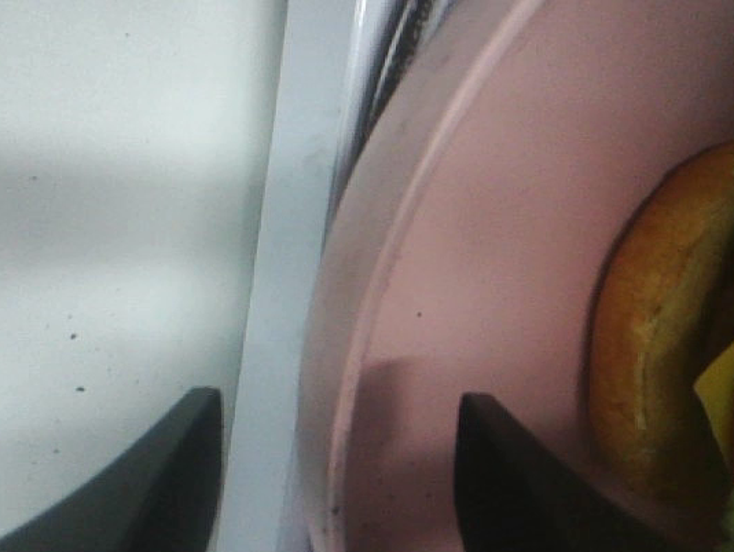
Input: Could you estimate how far the burger at [665, 326] is from the camera? Use metres.
Output: 0.161
Input: Work out how far the pink plate at [487, 230] is from the camera's viewpoint. Use metres.
Output: 0.151
Input: camera to the point at [396, 326] distance pls
Use metres.
Output: 0.143
Input: From where this photo was taken, how far away is the point at [54, 112]? Use metres.
Output: 0.142
Input: Distance from camera to the point at [667, 280]: does it exceed 0.2 m?
Output: nope
Input: Say the depth of the point at [509, 490]. Use metres.
Output: 0.098
Input: Can you tell how far the point at [128, 547] is from the camera? Use metres.
Output: 0.070
Input: Estimate how far the burger at [665, 326] lies from the pink plate at [487, 230] in the physical scene. Use metres.
Output: 0.049
